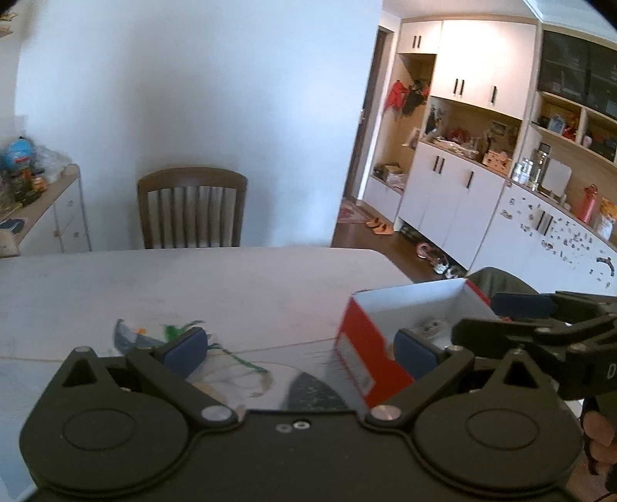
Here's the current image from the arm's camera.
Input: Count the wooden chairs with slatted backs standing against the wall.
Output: One chair
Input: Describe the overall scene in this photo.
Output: A gripper is held over a pale table in a home, with a red and white box and some green items on the tabletop. Behind the table are a slatted wooden chair and a plain light wall. On the right, white cabinets and shelves filled with household items line the way to a doorway, with footwear on the floor.
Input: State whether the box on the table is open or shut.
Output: Open
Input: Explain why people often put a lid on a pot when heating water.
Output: A lid traps heat and steam, so the water boils faster and uses less energy.
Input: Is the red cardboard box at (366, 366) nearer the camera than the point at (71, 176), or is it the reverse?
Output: red cardboard box at (366, 366)
